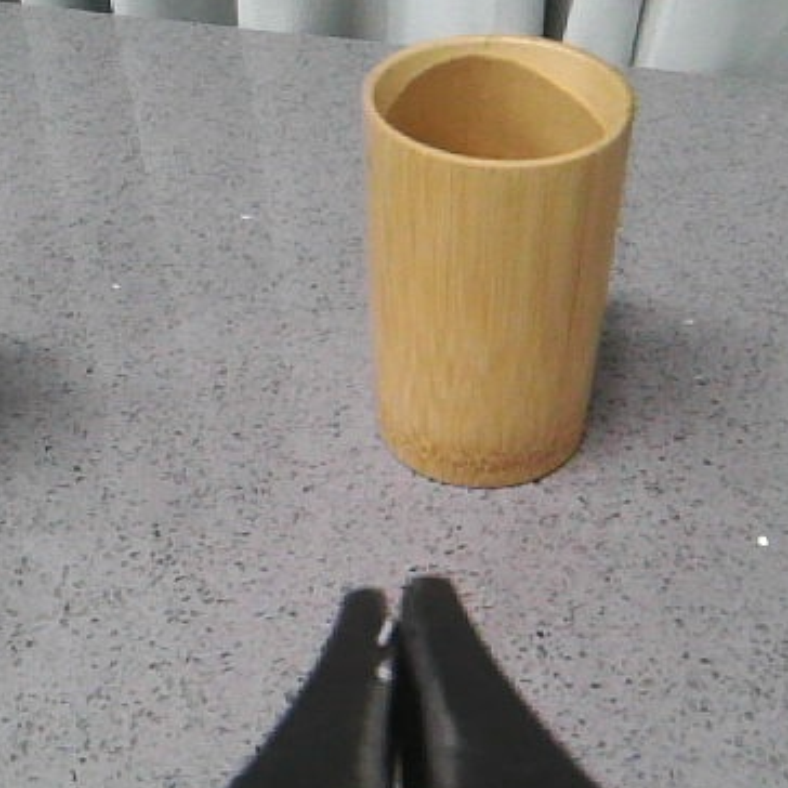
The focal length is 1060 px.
How wide should I open the fingers to get around the bamboo cup located at column 496, row 137?
Approx. 7.3 cm
How long does the bamboo cup located at column 496, row 137 measure from end to end?
Approx. 14.5 cm
